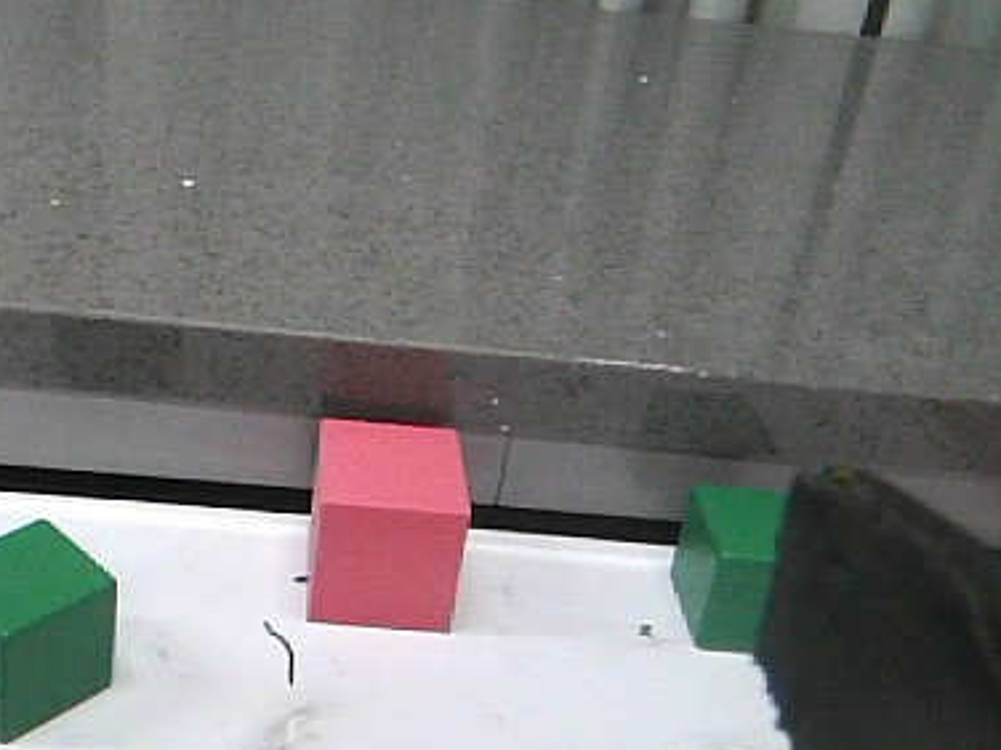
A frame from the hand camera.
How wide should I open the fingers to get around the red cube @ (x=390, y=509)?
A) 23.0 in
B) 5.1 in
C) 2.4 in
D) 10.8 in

C

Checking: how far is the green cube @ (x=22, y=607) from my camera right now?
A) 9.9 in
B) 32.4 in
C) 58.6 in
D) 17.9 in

D

